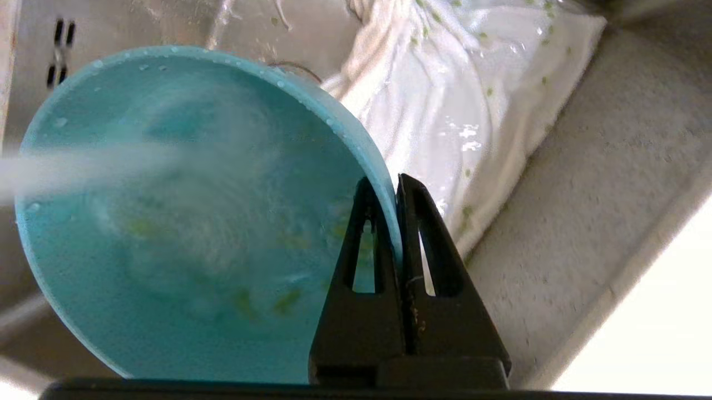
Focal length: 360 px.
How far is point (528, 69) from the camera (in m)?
0.398
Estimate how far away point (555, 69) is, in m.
0.395
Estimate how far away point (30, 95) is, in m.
0.248
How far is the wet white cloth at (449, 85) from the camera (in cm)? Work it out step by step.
Real size ≈ 23.8 cm
Edges: (361, 30), (540, 141)
Size in pixels = √((540 - 361)² + (141 - 30)²) = 211 px
Depth = focal length × real size / size in pixels = 360 × 23.8 / 211 = 40.6 cm
